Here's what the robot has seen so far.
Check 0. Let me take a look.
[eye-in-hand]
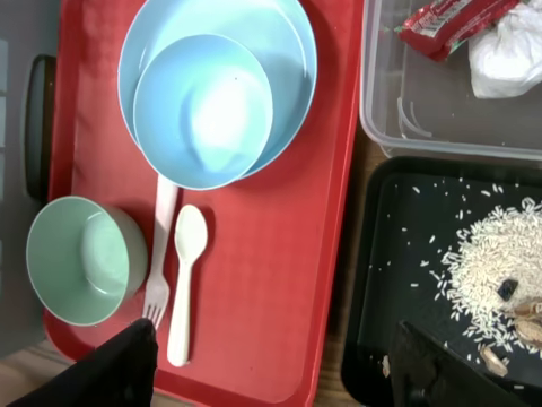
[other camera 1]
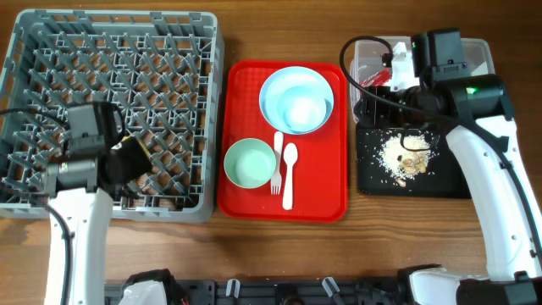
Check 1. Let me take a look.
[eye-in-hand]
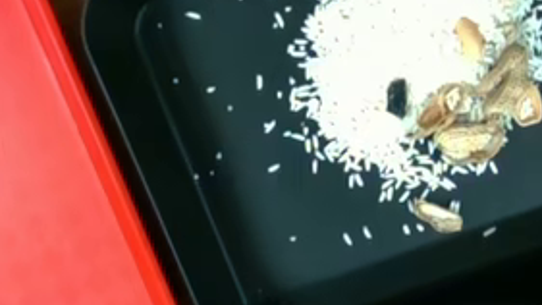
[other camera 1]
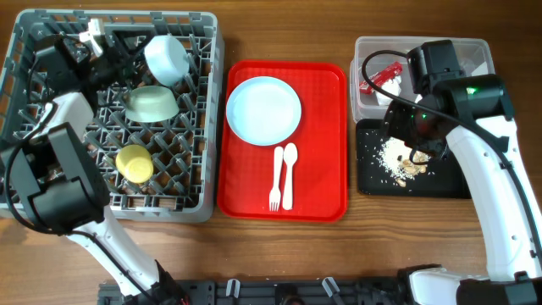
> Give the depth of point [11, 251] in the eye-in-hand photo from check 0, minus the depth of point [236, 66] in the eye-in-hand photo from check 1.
8.3 cm
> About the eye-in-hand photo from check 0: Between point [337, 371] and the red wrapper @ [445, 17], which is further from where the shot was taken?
point [337, 371]
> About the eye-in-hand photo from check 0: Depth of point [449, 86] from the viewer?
27.4 cm
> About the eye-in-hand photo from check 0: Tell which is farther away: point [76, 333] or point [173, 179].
point [76, 333]
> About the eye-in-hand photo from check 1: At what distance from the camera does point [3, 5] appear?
28.3 cm
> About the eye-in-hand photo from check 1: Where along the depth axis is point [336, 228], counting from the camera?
29.0 cm
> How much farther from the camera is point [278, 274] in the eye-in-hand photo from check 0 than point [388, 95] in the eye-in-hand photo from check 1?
5.2 cm
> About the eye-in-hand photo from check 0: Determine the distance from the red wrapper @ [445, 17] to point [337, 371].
28.6 cm
